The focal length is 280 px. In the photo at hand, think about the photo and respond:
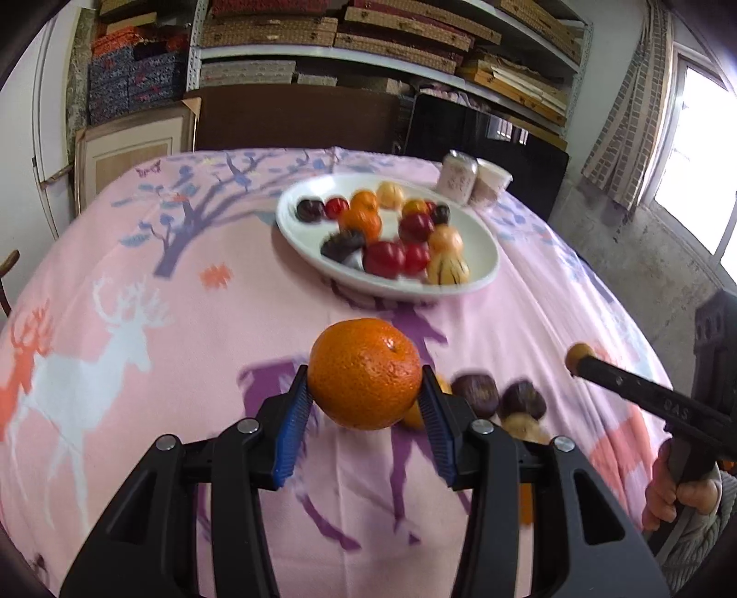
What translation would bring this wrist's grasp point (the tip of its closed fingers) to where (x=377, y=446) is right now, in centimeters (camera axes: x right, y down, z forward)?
(0.9, 5.4, 2.9)

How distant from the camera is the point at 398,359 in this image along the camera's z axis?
102mm

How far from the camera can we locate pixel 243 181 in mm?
383

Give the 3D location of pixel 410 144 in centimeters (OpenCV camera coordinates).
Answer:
(19.1, -65.3, 102.5)

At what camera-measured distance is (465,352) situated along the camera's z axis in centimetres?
22.8

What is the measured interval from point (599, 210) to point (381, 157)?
53.48 inches

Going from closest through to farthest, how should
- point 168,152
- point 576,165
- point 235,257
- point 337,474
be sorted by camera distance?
1. point 337,474
2. point 235,257
3. point 168,152
4. point 576,165

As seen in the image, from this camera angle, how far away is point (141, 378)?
149mm

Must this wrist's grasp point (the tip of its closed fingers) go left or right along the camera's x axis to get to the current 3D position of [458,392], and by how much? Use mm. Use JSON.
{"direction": "right", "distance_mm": 64}

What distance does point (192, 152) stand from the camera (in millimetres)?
463

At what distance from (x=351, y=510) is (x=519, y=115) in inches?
66.69

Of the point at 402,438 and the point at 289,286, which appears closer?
the point at 402,438

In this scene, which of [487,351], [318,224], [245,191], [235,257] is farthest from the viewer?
[245,191]

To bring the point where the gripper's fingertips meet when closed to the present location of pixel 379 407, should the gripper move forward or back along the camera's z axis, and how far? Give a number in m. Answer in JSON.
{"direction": "back", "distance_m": 0.034}

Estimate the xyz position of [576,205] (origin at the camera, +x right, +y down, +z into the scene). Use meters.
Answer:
(1.224, -0.563, 1.226)

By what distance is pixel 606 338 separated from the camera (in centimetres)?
27.4

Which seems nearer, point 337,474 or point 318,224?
point 337,474

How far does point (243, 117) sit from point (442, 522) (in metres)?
1.248

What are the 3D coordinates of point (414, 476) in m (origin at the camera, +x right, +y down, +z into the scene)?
(0.031, 0.106, 0.148)

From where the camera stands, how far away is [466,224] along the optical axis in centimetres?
35.9

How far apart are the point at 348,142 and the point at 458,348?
1.090 m

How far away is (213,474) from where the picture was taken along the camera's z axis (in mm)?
52

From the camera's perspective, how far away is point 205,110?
2.597 feet

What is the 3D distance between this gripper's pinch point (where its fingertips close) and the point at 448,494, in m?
0.100

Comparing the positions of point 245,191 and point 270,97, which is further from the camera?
point 270,97

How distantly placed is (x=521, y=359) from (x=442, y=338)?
8.3cm

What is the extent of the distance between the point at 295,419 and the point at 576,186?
71.19 inches
